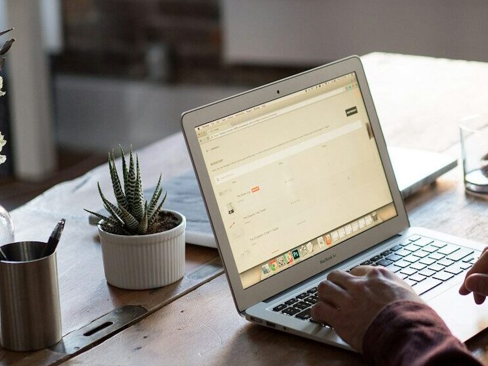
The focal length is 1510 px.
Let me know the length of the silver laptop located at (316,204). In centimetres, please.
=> 36.7 cm
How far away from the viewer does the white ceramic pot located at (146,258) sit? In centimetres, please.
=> 158.2 cm
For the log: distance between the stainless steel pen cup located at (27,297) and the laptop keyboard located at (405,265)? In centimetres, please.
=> 41.0 cm
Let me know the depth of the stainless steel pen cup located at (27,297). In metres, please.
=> 1.436 m
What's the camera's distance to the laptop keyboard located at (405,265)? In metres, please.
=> 1.626 m
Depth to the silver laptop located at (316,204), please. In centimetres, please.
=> 160.6 cm
